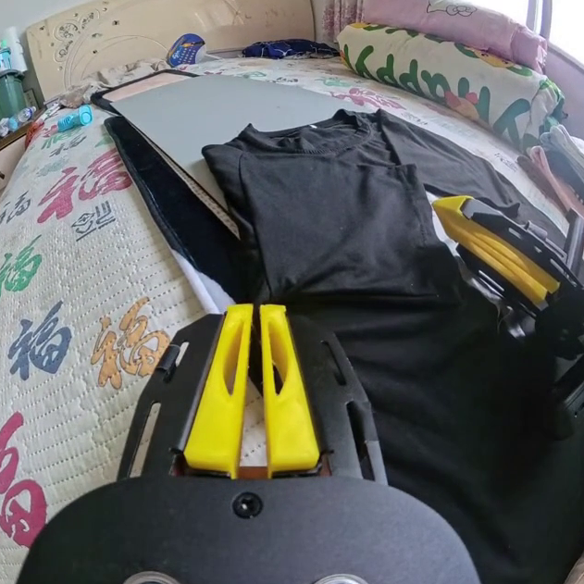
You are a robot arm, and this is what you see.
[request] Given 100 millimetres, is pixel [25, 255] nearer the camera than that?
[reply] nope
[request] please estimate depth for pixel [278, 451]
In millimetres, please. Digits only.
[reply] 61
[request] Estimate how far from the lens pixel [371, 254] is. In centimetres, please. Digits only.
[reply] 27.0
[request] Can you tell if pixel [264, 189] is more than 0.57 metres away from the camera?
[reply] nope
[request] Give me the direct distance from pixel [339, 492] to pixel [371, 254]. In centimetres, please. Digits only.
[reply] 24.9
